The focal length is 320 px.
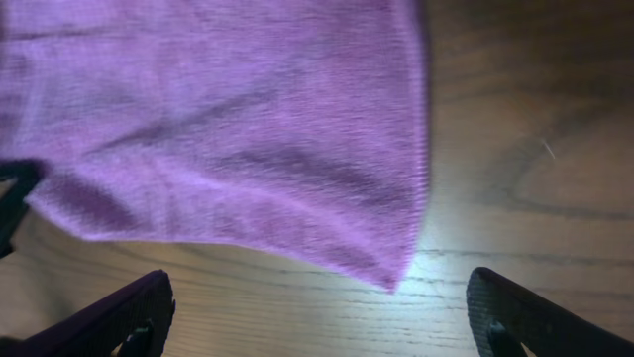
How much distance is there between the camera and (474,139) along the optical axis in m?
0.15

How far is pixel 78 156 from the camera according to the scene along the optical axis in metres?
0.23

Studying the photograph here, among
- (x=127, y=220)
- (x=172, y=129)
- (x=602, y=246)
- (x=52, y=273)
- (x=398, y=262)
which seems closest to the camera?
(x=602, y=246)

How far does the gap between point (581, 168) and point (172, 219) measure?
0.24 m

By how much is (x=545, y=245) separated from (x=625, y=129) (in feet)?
0.19

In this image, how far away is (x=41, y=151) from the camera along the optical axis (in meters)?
0.24

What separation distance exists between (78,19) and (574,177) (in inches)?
11.69

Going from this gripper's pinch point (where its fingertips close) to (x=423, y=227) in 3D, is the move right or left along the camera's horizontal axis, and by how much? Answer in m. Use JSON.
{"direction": "right", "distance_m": 0.057}

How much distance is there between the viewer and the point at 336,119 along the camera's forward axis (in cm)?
16.9

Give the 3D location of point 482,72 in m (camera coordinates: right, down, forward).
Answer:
(0.072, -0.044, 0.136)

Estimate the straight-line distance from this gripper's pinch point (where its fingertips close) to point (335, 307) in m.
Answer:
0.12

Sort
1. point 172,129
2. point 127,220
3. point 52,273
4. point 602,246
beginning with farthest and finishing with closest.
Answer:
point 52,273 > point 127,220 > point 172,129 > point 602,246

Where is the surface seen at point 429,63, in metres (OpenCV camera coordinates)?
(0.052, -0.051, 0.143)

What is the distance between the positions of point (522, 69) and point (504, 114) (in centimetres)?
1.9

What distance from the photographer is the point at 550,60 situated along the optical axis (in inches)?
4.96

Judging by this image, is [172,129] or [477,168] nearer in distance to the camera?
[477,168]

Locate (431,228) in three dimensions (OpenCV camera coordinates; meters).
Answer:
(0.061, 0.027, 0.166)

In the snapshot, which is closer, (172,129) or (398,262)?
(398,262)

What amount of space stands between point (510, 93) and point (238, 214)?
16.3 cm

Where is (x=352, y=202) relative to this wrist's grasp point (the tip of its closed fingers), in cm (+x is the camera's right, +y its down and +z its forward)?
(2.1, -2.1, 8.4)

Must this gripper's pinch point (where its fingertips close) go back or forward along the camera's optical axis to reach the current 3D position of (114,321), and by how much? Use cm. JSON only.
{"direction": "back", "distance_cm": 2.2}

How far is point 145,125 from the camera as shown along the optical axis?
0.21m

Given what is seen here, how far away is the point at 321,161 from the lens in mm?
178

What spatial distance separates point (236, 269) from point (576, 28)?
22.9 centimetres

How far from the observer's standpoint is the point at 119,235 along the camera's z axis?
240 mm

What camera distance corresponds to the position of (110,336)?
0.233 ft

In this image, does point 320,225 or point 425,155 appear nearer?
point 425,155
